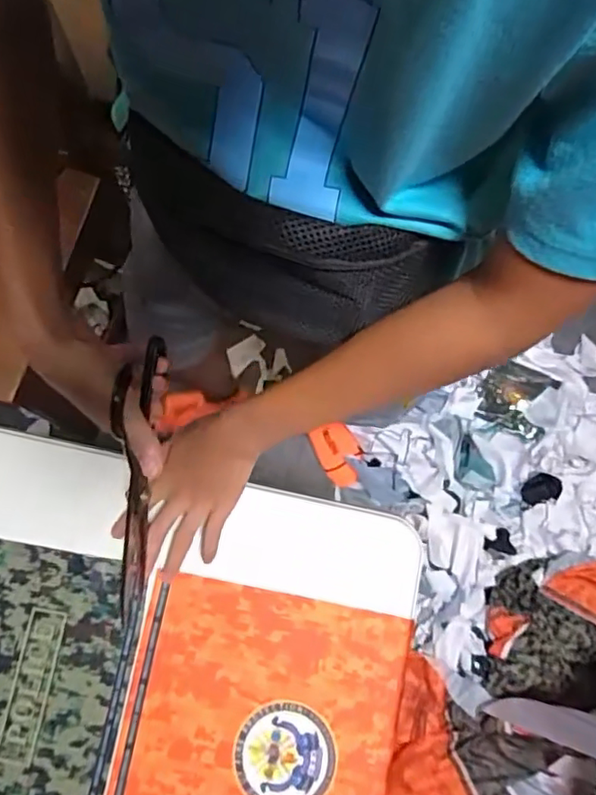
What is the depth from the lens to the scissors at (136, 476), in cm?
50.2
